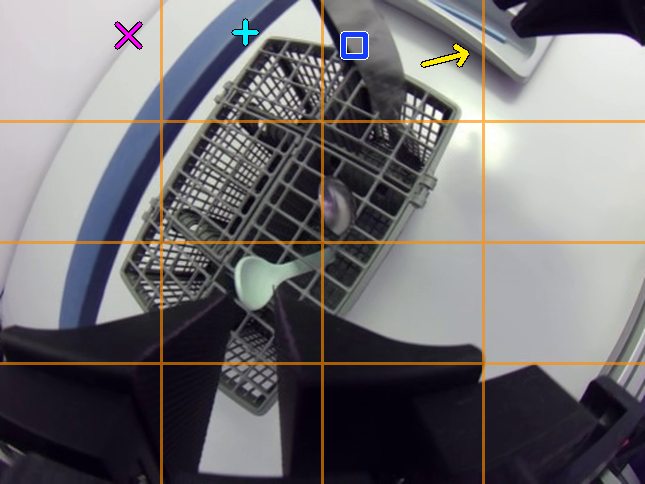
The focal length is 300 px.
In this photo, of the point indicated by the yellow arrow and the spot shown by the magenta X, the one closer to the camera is the point indicated by the yellow arrow.
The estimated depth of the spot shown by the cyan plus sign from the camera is 7.8 cm.
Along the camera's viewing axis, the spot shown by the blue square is 10.3 cm out.
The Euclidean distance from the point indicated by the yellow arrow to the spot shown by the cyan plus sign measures 30.9 cm.
